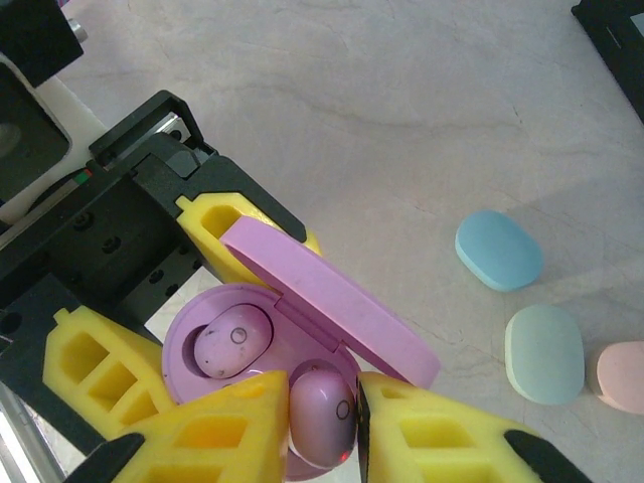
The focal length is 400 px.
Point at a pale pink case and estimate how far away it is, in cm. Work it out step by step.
Pixel: (623, 375)
Edge pixels: (619, 343), (619, 410)
Apparent size = 410 - 343 = 67 px
True size: about 3.7 cm
Depth = focal length * true size / apparent size = 400 * 3.7 / 67 = 22.1 cm
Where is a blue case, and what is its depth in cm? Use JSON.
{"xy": [498, 251], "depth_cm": 26.2}
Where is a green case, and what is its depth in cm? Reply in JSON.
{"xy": [543, 354], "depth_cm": 23.6}
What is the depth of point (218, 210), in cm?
11.9
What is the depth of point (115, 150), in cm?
12.8
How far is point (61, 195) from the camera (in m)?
0.119
